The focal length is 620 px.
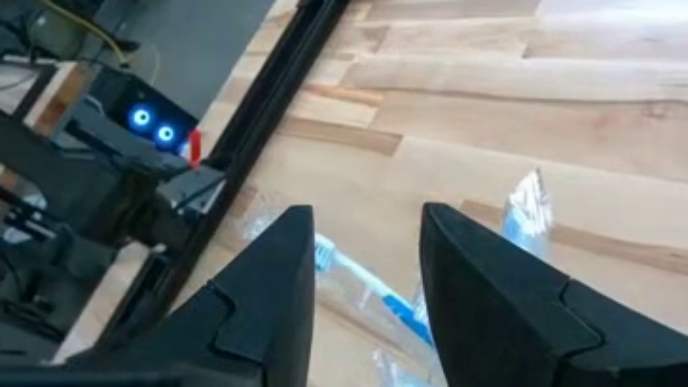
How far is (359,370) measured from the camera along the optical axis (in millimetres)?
471

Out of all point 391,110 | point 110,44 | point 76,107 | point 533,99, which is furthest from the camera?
point 110,44

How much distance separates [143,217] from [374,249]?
269 mm

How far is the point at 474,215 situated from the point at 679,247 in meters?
0.143

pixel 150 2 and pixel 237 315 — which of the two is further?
pixel 150 2

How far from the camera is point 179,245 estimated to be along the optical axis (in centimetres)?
67.8

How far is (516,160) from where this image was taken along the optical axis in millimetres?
468

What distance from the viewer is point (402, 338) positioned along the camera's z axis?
45.9cm

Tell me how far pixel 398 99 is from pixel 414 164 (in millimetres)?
84

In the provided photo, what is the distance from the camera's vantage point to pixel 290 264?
0.081 meters

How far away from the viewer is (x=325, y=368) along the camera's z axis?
0.494m

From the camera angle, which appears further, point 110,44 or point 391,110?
point 110,44

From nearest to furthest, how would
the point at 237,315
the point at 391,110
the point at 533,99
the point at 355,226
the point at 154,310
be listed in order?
the point at 237,315 → the point at 533,99 → the point at 355,226 → the point at 391,110 → the point at 154,310

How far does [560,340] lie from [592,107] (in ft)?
1.376

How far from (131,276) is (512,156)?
502 mm

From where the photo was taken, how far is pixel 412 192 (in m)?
0.522

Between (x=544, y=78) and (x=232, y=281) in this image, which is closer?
(x=232, y=281)

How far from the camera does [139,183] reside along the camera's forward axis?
624 mm

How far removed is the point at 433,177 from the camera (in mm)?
516

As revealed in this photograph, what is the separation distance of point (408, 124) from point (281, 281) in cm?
50.0

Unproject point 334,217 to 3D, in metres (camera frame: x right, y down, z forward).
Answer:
(-0.010, 0.021, 0.574)

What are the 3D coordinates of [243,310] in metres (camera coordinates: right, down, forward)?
(-0.011, 0.013, 0.069)

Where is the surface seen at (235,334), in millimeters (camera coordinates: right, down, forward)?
(-11, 14, 63)
